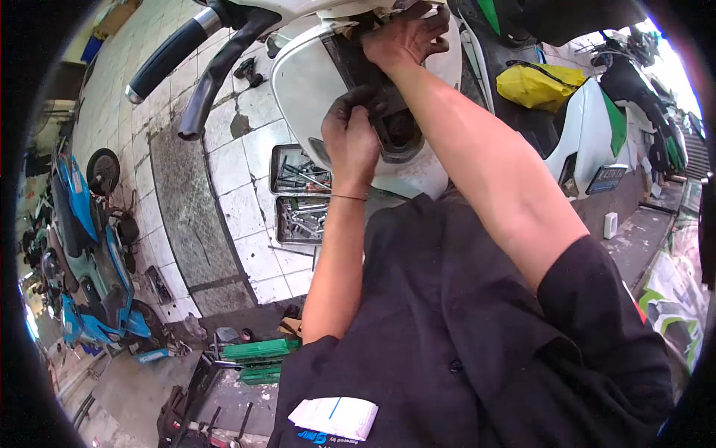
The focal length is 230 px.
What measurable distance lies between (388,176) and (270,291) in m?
1.094

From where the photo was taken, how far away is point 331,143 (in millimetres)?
255

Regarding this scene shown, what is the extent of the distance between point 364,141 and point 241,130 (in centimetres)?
125.1

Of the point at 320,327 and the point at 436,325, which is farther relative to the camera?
the point at 320,327

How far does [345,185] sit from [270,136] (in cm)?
110.9

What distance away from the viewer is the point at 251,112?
1.095m

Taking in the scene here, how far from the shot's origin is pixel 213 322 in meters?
1.387

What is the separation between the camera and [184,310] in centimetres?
137.2

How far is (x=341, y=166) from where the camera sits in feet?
0.835

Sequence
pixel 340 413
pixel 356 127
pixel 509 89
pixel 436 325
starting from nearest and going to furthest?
pixel 340 413, pixel 436 325, pixel 356 127, pixel 509 89

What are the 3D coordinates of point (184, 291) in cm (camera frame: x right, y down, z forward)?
(-144.1, 45.7, 133.1)

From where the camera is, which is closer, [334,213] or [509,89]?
[334,213]

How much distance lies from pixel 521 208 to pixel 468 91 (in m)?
1.375

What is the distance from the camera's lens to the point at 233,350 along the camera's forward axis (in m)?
1.357

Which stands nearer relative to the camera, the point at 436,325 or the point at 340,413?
the point at 340,413

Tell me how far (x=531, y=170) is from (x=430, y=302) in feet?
0.540

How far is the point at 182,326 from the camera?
1383 mm

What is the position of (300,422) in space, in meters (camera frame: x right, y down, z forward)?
(-0.066, 0.188, 0.162)

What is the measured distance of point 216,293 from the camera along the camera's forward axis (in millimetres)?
1351

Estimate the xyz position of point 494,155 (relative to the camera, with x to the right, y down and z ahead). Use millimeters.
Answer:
(110, -67, 168)

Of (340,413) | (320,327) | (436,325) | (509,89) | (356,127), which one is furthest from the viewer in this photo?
(509,89)

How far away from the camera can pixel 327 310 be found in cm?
29.8

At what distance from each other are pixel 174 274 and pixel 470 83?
2.558 meters
